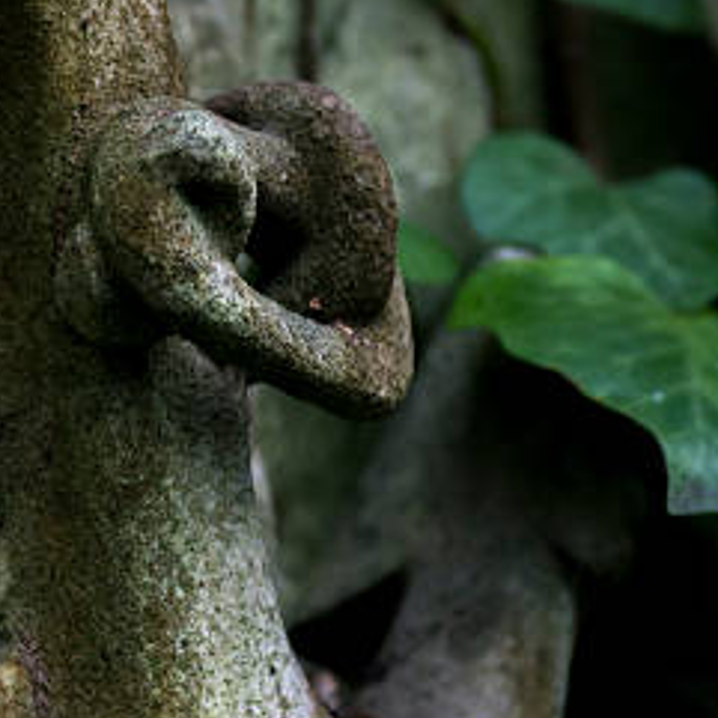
In terms of depth, which comes first from the camera: the ivy leaf at <606, 215> or the point at <96, 478>?
[A] the ivy leaf at <606, 215> [B] the point at <96, 478>
Answer: [B]
Please compare the point at <582, 67> and the carved rope knot at <248, 242> and say which is nearer to the camera.
[A] the carved rope knot at <248, 242> [B] the point at <582, 67>
Answer: [A]
How far is the point at <81, 87> from where the picture was taken?
[A] 71.4 centimeters [B] 44.2 centimeters [C] 115.5 centimeters
Answer: [A]
For this image, determine the depth of the point at <710, 647>.
[A] 97.9 centimeters [B] 725.9 centimeters [C] 372.2 centimeters [D] 190.9 centimeters
Answer: [A]
If you measured straight from the ivy leaf at <606, 215> to the carved rope knot at <248, 242> with a ruler, what would you get?
[A] 22.9 centimeters [B] 93.9 centimeters [C] 36.7 centimeters [D] 58.7 centimeters
Answer: [A]
